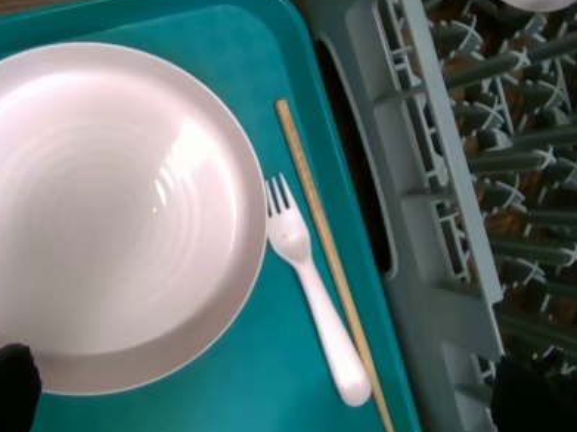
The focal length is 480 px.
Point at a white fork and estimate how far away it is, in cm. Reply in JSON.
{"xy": [287, 229], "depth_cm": 29.2}
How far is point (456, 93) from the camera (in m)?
0.317
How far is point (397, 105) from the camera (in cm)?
24.8
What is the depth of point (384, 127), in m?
0.259
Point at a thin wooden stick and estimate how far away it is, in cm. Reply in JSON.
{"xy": [287, 120], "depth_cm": 29.3}
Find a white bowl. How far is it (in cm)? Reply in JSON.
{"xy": [80, 207], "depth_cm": 26.5}
